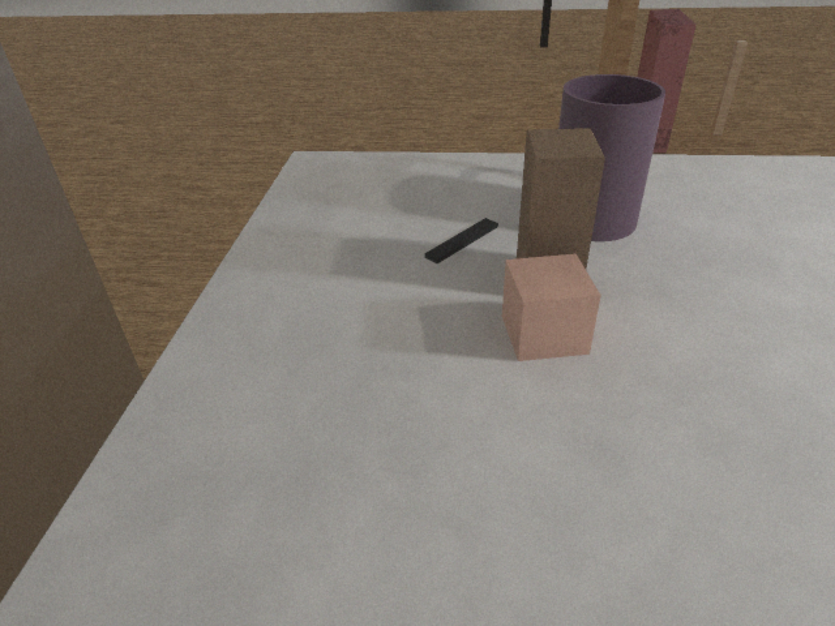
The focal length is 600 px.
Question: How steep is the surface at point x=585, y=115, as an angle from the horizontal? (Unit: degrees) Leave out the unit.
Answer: 90

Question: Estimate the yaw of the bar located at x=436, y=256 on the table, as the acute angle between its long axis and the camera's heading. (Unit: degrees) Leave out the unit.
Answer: 45

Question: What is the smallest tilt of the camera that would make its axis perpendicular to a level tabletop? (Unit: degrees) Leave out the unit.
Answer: 52

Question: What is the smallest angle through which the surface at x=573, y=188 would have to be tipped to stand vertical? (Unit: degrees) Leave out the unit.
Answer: 0

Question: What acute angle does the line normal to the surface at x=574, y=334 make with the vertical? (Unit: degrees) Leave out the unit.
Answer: 90

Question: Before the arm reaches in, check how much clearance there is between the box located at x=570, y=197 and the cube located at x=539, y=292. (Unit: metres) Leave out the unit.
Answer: 0.015

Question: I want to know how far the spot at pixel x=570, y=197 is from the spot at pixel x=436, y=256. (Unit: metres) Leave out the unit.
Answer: 0.130

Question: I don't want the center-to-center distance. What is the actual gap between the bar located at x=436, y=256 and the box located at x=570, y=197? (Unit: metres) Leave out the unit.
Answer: 0.046

